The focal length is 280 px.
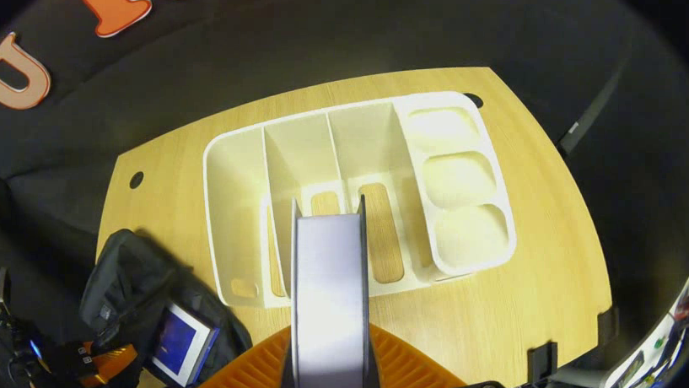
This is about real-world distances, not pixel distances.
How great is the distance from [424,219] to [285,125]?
0.20 metres

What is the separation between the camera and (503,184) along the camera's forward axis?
26.4 centimetres

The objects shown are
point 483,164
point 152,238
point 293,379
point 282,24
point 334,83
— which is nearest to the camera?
point 293,379

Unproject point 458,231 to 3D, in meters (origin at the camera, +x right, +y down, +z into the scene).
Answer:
(0.121, 0.042, 0.266)

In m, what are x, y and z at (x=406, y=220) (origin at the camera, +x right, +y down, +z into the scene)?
(0.098, 0.045, 0.413)

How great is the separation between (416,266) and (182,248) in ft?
1.38

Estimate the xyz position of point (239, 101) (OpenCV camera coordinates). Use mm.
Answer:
(-230, -244, 552)

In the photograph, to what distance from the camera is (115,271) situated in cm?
35.6

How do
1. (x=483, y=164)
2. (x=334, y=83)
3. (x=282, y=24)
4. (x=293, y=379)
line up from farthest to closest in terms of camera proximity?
1. (x=334, y=83)
2. (x=282, y=24)
3. (x=483, y=164)
4. (x=293, y=379)

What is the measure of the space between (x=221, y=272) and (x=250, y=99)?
1.452 feet

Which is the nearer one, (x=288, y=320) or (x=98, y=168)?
(x=288, y=320)

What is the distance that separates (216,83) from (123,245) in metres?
0.41

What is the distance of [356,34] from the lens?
0.41 metres

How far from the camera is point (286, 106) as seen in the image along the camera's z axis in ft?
1.86

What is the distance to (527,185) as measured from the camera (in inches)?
16.57

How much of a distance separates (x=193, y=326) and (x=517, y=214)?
57.8cm

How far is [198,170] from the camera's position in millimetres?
525

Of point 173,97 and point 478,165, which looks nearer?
point 478,165

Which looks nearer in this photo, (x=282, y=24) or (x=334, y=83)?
(x=282, y=24)

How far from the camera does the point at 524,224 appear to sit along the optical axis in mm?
388

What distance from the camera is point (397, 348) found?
0.10 meters

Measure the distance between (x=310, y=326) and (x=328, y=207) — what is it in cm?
34.5

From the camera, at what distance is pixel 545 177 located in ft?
1.39
